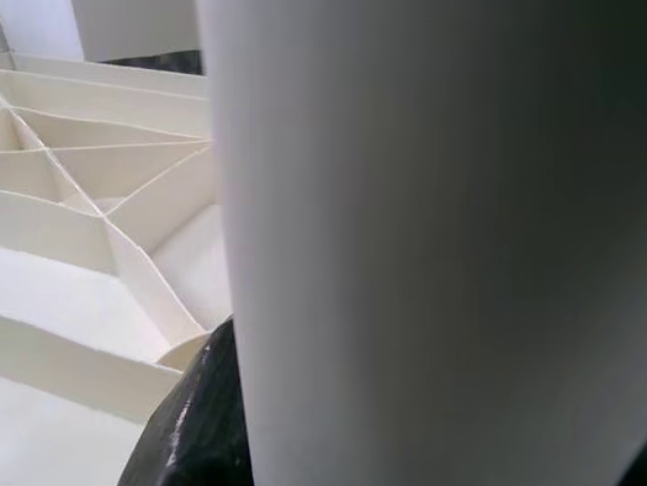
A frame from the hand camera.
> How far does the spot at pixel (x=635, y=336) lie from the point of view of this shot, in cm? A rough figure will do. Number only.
5
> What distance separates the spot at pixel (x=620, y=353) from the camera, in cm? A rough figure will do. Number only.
5
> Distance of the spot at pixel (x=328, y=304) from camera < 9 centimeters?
yes
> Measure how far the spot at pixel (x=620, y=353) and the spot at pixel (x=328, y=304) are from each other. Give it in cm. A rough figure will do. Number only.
3
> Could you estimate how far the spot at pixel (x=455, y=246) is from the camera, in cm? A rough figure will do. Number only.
5
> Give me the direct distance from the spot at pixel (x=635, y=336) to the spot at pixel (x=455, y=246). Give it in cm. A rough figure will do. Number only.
2
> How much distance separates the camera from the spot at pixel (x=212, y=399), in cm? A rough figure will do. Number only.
6
